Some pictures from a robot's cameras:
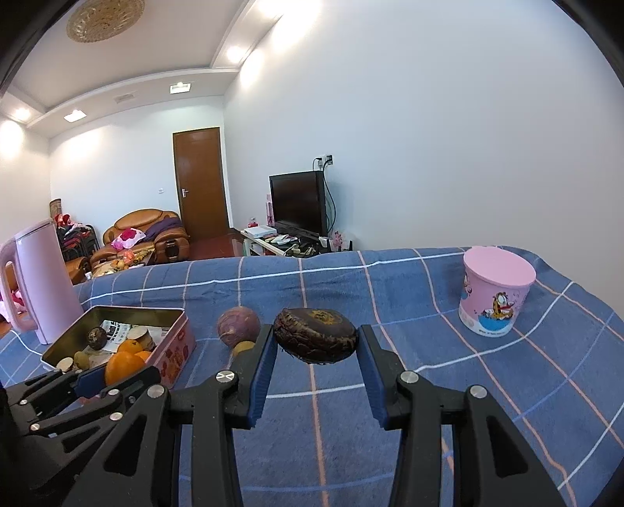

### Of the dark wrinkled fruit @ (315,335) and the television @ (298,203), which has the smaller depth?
dark wrinkled fruit

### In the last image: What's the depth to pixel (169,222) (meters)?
3.02

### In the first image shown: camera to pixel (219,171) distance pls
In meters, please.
3.86

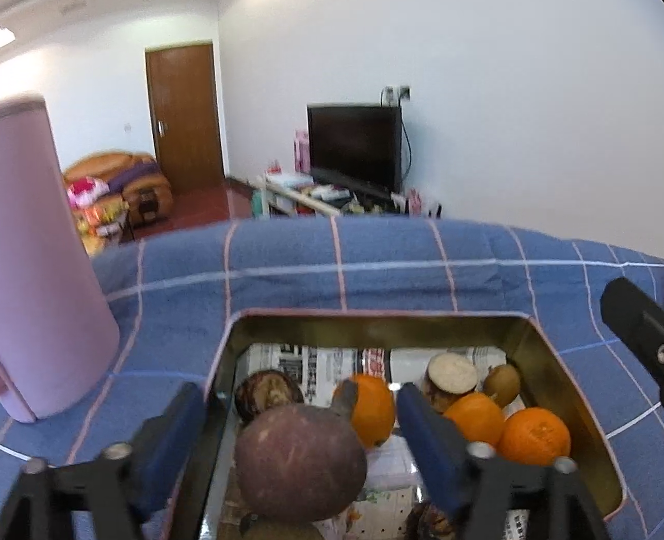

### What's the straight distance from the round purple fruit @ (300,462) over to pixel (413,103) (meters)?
1.64

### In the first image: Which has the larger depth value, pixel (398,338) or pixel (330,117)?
pixel (330,117)

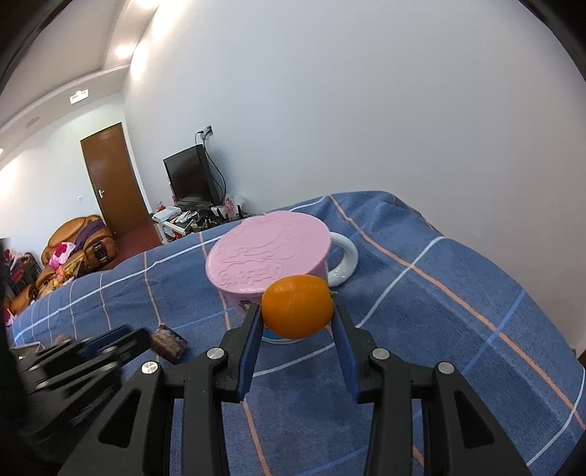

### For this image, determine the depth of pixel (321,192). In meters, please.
1.00

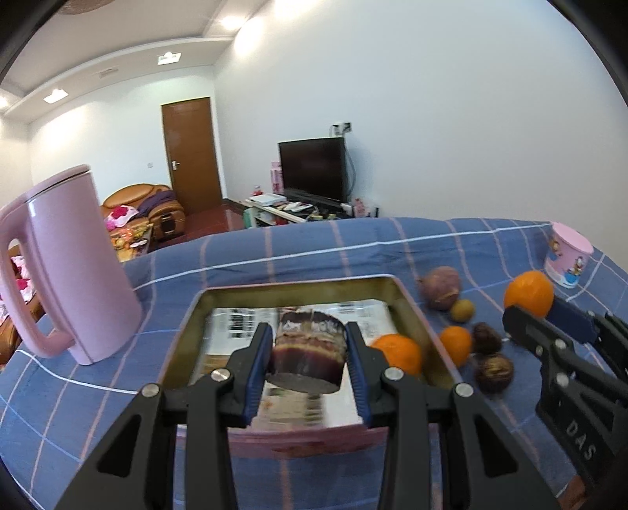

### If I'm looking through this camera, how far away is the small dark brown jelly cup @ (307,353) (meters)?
0.09

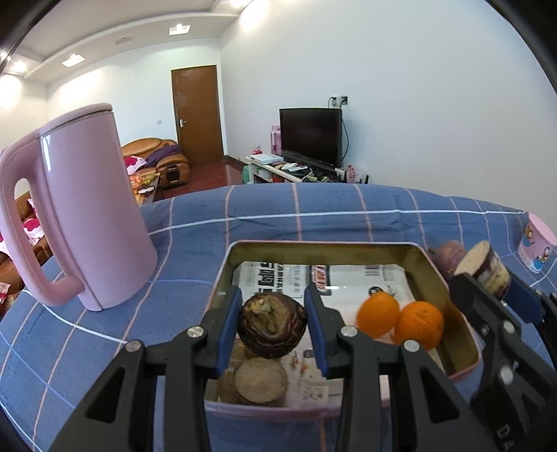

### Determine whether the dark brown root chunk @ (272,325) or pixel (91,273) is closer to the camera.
dark brown root chunk @ (272,325)

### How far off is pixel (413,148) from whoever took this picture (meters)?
0.98

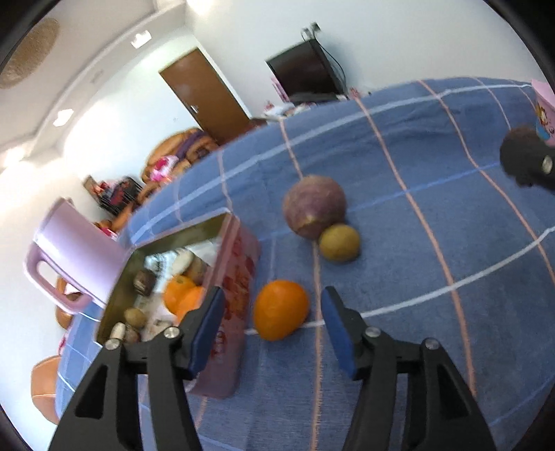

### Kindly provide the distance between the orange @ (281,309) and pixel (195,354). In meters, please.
0.06

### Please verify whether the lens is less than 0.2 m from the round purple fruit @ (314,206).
Yep

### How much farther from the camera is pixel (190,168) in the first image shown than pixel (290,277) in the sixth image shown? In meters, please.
3.37

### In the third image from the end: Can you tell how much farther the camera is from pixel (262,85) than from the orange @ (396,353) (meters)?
1.84

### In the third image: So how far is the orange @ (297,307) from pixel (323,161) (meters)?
0.91

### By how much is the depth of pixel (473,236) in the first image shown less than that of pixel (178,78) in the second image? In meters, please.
2.25

